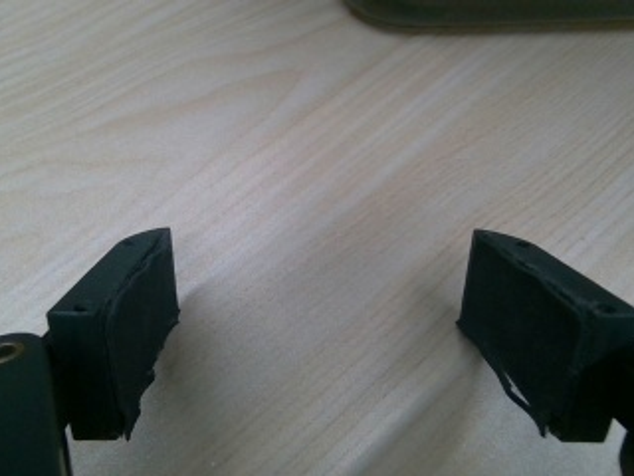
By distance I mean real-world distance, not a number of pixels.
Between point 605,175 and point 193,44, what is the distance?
142mm

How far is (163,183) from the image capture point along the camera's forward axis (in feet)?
0.40

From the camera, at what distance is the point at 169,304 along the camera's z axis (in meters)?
0.09

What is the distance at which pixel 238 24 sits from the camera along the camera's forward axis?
0.520ft

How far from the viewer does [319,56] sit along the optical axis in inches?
6.01

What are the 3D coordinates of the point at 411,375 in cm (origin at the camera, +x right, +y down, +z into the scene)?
(2.2, 3.2, 10.3)

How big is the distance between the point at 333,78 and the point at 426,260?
2.84 inches

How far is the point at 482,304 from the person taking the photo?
8.9 centimetres

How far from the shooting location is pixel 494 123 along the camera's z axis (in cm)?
14.3

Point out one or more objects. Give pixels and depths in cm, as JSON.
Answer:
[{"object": "table", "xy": [161, 119], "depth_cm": 13.4}]

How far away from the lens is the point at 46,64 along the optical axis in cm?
14.3

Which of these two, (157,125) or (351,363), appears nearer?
(351,363)

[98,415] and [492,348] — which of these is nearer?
[98,415]

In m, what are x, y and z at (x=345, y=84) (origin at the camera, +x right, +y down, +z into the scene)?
(0.009, -0.052, 0.147)

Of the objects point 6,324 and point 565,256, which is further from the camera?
point 565,256

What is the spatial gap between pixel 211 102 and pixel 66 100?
1.89 inches

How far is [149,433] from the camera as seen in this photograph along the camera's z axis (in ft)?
0.30

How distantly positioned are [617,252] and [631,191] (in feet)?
0.08
